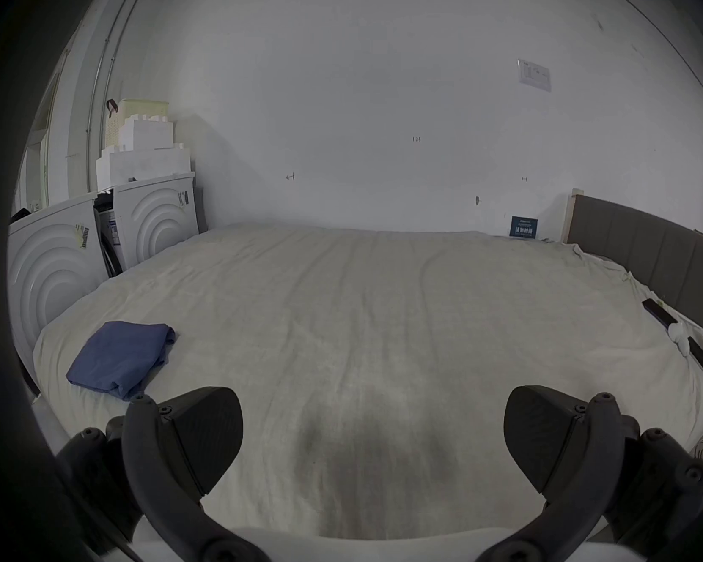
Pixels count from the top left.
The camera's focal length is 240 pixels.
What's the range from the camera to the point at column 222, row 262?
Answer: It's about 71.4 centimetres away.
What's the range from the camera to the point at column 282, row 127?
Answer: It's about 106.0 centimetres away.
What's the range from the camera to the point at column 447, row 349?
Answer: It's about 36.7 centimetres away.
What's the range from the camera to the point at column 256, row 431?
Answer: It's about 24.2 centimetres away.
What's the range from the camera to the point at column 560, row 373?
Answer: It's about 27.8 centimetres away.
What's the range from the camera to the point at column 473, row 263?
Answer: It's about 69.7 centimetres away.
